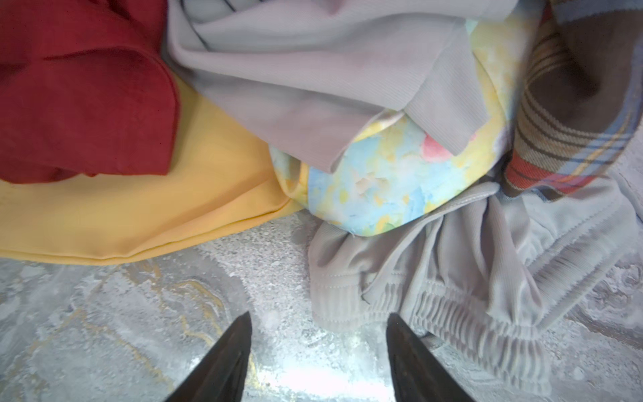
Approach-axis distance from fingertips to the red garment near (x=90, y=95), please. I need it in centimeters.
6.0
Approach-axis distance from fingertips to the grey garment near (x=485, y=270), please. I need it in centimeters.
4.1
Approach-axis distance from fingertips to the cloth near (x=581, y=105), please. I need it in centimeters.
4.1
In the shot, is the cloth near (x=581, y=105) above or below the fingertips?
above
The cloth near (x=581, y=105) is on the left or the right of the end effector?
right
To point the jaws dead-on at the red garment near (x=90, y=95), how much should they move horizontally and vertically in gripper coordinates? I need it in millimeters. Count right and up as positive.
-111, +80
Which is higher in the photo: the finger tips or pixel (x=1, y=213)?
pixel (x=1, y=213)
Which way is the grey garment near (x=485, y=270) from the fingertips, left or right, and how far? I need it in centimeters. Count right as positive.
+10.3
